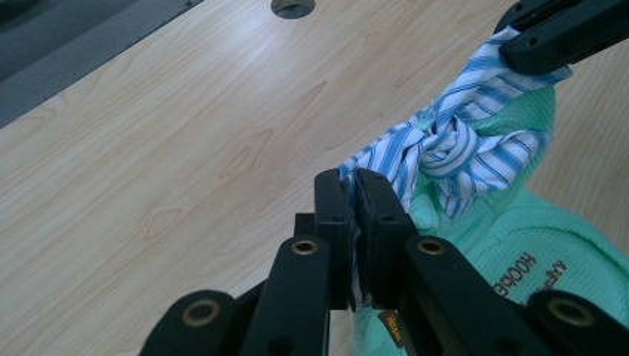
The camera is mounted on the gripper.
quick q: the blue-and-white striped cloth at pixel (459, 149) under 7 cm from the cam? True or false? Answer: False
quick q: the point at (426, 316) under 20 cm from the cam? True or false? Answer: True
quick q: the point at (565, 132) under 40 cm from the cam? True or false? Answer: True
quick q: the point at (31, 30) under 58 cm from the cam? True or false? Answer: False
